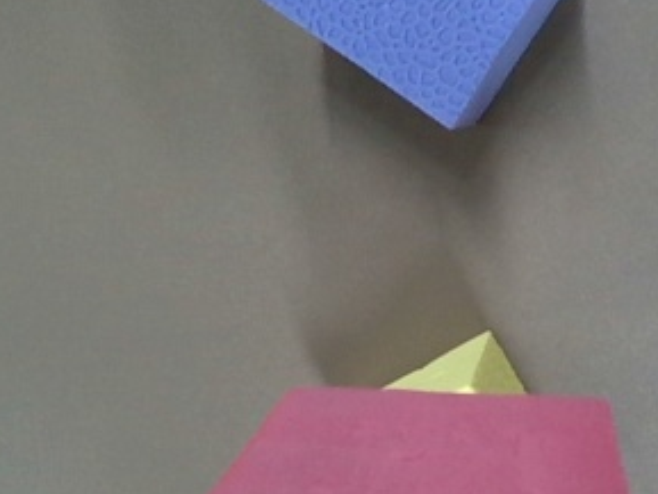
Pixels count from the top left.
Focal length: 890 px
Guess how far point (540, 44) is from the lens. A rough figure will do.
Its depth is about 28 cm.
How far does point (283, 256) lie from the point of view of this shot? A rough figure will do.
About 31 cm.
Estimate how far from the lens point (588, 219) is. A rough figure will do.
I'd say 28 cm.
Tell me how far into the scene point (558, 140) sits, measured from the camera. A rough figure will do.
That's 28 cm.
